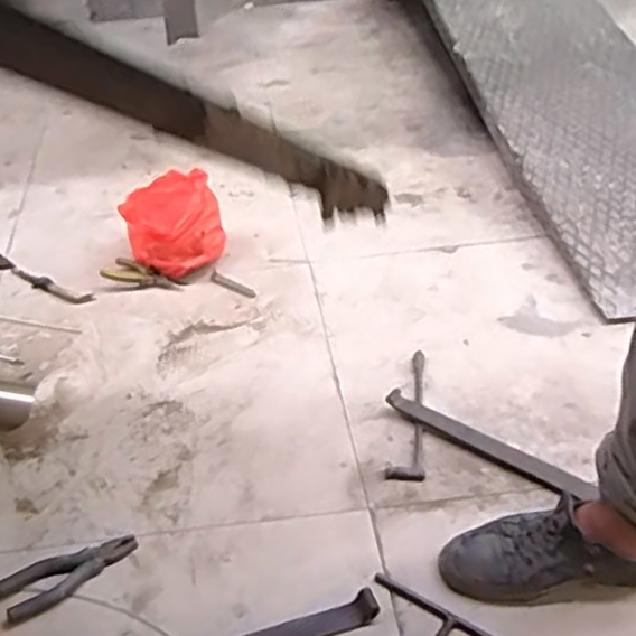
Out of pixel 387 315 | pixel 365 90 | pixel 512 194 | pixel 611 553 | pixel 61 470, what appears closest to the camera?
pixel 611 553

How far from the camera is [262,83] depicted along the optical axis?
86.12 inches

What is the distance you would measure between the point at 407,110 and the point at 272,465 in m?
1.196

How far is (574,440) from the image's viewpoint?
108.1 cm

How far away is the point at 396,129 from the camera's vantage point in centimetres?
191.6

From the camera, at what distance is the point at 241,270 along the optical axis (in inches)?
56.51

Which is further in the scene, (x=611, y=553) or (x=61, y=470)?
(x=61, y=470)

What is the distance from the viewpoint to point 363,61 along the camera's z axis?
7.331 ft

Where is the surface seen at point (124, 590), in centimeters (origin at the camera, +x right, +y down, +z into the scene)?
(-23.4, 33.1, 91.3)

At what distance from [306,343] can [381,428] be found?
0.233 metres

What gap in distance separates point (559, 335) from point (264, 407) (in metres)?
0.483

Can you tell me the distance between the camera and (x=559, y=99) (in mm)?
1789

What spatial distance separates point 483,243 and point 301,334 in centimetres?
42.0

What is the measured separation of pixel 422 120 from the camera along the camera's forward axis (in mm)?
1947

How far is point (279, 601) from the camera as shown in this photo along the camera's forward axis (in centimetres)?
88.9

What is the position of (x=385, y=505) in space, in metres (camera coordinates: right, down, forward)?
(0.088, 0.244, 1.008)

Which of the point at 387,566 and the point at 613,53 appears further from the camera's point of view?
the point at 613,53

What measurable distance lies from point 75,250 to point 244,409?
532mm

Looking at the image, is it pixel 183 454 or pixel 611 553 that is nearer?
pixel 611 553

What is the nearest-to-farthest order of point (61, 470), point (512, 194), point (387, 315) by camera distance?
1. point (61, 470)
2. point (387, 315)
3. point (512, 194)

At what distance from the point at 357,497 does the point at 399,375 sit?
250mm

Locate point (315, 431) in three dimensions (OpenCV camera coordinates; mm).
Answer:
(-4, 164, 1120)

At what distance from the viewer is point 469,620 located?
868mm
